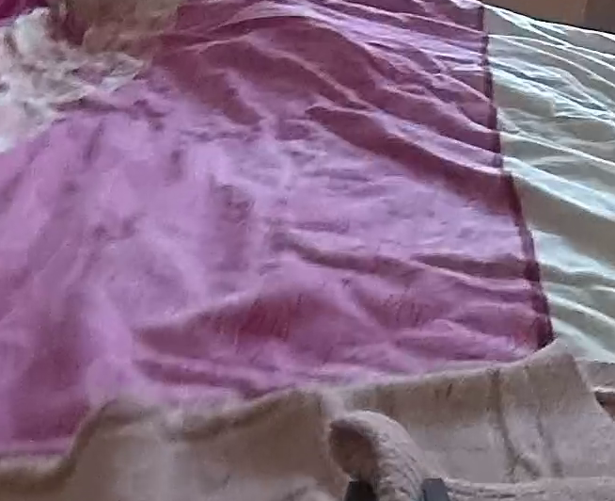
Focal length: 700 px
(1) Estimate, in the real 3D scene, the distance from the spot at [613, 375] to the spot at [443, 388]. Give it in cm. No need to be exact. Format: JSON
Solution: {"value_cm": 9}
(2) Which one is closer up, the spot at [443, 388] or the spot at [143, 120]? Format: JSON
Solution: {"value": "spot at [443, 388]"}
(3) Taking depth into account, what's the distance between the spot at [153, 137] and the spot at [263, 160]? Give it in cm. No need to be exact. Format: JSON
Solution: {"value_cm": 10}
